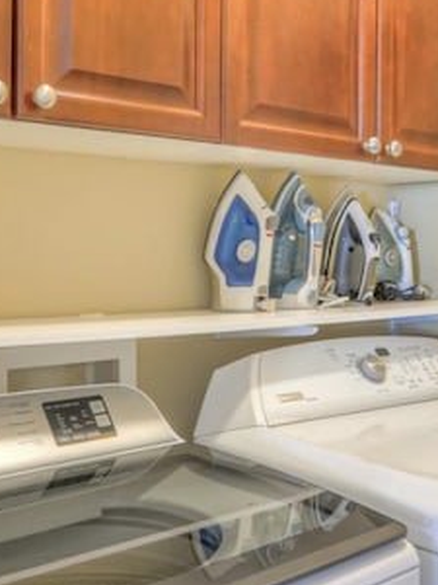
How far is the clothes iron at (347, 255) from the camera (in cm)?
196.3
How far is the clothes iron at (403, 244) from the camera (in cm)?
211.1
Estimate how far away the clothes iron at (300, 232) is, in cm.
186.7
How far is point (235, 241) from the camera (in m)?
1.76
